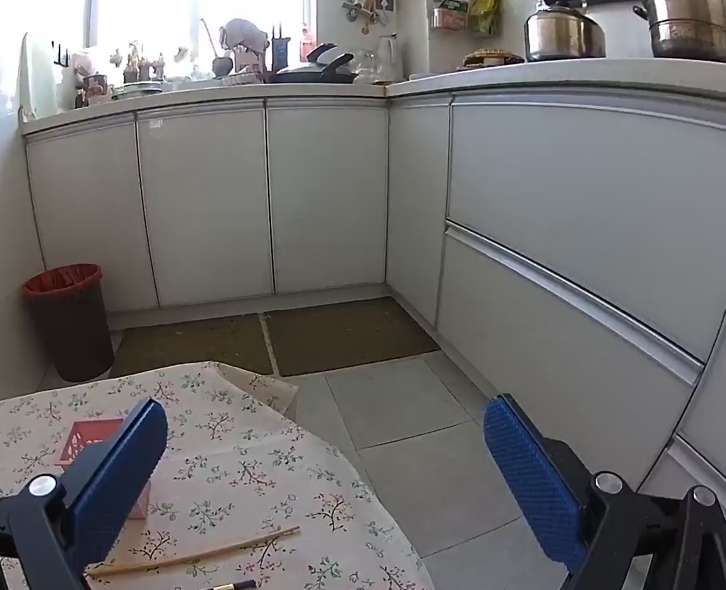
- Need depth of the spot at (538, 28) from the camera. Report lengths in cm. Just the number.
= 75.3
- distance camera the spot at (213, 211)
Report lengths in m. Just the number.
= 1.153
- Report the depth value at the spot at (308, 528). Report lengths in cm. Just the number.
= 36.4
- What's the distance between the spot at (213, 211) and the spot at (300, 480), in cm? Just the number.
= 95.6
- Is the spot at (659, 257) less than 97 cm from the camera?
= Yes.
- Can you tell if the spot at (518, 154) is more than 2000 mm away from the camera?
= No.
